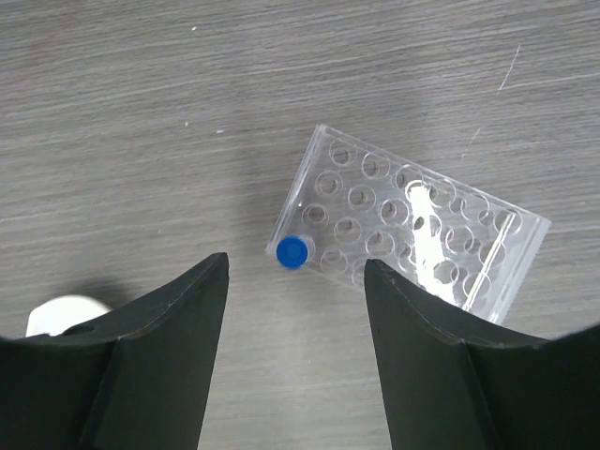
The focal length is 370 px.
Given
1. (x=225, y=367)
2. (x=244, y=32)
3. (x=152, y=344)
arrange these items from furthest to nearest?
(x=225, y=367) > (x=244, y=32) > (x=152, y=344)

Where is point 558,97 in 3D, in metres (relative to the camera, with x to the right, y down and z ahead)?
(0.152, -0.075, 0.215)

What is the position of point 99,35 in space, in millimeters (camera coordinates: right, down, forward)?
(-126, -118, 226)

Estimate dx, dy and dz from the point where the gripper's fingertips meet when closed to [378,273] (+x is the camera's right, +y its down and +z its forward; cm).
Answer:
(2.9, -0.1, -2.4)

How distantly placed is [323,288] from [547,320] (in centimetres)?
14.1

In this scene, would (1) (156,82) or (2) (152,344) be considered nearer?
(2) (152,344)

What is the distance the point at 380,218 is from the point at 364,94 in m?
0.076

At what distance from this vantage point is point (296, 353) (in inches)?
9.43

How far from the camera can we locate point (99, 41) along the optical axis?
227 millimetres

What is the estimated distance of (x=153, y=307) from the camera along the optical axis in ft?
0.300

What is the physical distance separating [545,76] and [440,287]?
0.458ft

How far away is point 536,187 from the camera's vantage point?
8.68 inches

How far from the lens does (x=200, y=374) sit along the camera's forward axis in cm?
11.2

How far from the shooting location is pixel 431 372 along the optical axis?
0.075 metres

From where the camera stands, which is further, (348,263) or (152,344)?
(348,263)

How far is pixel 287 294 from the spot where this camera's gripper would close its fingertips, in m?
0.091

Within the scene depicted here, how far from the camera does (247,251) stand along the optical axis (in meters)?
0.234

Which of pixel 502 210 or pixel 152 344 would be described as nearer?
pixel 152 344

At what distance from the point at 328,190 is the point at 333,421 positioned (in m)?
0.153

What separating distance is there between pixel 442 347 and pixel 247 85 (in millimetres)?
199

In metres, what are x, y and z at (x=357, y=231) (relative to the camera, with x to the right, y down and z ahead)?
(0.035, 0.004, 0.229)

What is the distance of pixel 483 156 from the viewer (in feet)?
0.724

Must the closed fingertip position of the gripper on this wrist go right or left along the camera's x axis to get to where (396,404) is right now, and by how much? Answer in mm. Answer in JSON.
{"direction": "right", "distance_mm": 29}

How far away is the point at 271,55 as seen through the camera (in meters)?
0.222

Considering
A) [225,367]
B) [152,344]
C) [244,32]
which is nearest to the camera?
[152,344]

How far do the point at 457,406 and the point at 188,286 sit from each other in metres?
0.077

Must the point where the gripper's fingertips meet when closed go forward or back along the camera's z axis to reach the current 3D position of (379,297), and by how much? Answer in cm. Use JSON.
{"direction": "back", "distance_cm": 2.6}
